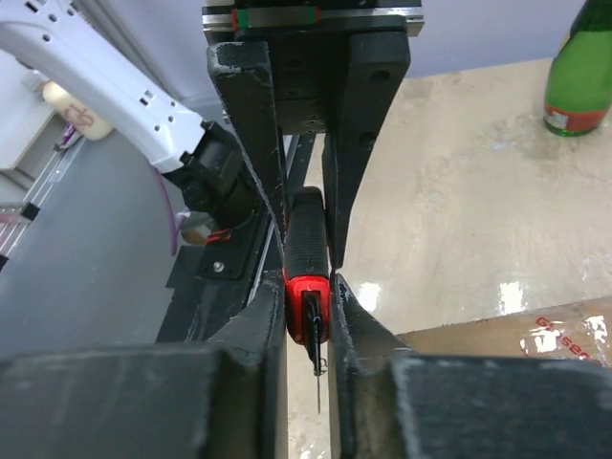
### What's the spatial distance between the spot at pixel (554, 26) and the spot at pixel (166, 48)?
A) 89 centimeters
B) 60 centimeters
B

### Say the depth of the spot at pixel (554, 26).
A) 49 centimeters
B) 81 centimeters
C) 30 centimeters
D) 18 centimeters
A

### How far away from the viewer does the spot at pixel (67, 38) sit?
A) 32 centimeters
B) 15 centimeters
A

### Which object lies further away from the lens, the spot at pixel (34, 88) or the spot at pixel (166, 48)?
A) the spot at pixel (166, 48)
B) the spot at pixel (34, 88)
B

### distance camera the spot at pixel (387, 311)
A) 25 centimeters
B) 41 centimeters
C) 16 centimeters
B

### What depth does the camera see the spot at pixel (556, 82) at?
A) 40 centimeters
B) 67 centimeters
A

